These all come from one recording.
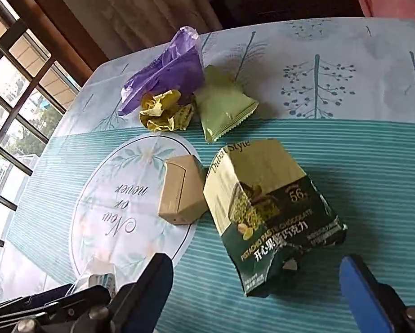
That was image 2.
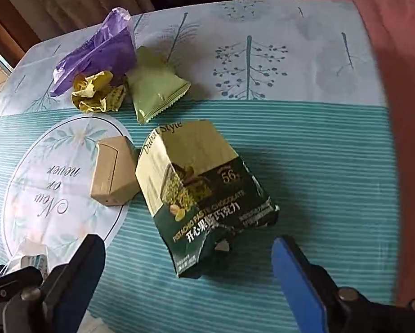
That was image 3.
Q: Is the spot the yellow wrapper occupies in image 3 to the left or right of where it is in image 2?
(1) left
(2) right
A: 1
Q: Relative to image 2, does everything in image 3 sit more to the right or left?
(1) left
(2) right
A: 1
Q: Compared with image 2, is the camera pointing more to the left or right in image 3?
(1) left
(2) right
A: 2
